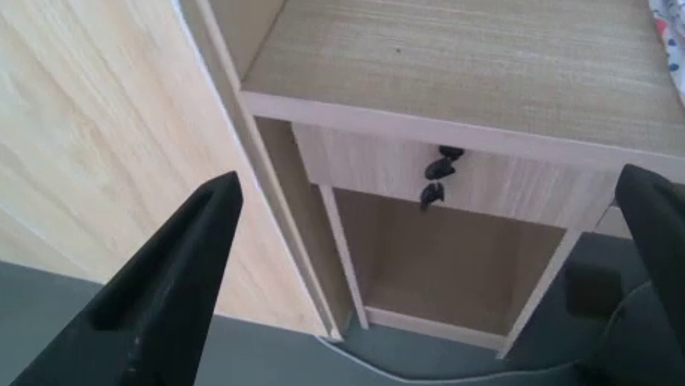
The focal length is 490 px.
### Is point 383,320 nearer the camera than point 382,29 is?
No

### depth of point 265,56
43.9 centimetres

### I want to know how far point 591,100 is from the camera.
37.3 centimetres

### What's the spatial distance between point 265,56 and point 425,295?
62.5 centimetres

### Which is further into the scene, point 431,124 or point 247,231?
Point 247,231

### Guess how far point 425,295 is from the lens.
92.6 centimetres

### Distance from point 382,29 to point 591,100?
19.0 centimetres

